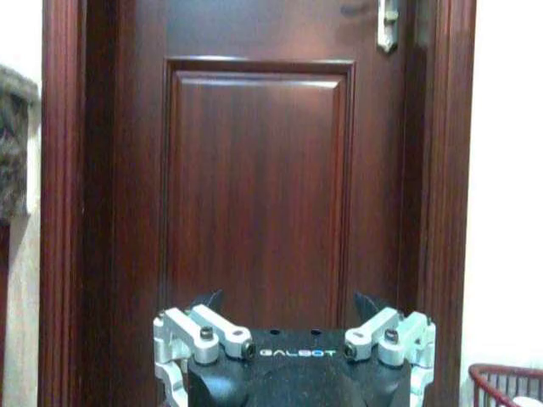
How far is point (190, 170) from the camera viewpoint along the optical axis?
650 millimetres

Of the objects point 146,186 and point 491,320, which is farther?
point 146,186

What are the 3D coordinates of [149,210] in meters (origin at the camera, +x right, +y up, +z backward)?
(-0.303, -0.008, -0.653)

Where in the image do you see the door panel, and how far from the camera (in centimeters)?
(254,178), 64.5 centimeters

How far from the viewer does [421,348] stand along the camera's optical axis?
144mm

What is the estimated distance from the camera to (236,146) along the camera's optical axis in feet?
2.120

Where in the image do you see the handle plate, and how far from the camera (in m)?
(390, 21), 0.614 m

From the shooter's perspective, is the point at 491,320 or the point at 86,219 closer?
the point at 491,320

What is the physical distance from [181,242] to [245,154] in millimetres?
218

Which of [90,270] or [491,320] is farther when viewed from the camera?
[90,270]

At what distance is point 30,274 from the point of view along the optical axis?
56.2cm

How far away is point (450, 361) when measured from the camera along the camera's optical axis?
1.648 ft

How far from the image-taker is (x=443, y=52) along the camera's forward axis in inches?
20.35

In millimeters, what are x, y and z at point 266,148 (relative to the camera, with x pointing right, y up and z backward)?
(-23, 101, -643)

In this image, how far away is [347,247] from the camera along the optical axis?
636 mm

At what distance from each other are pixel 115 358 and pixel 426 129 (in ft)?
2.597

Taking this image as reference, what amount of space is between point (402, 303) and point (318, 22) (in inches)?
20.19

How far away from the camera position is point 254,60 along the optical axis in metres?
0.643

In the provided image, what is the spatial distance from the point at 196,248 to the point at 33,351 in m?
0.359
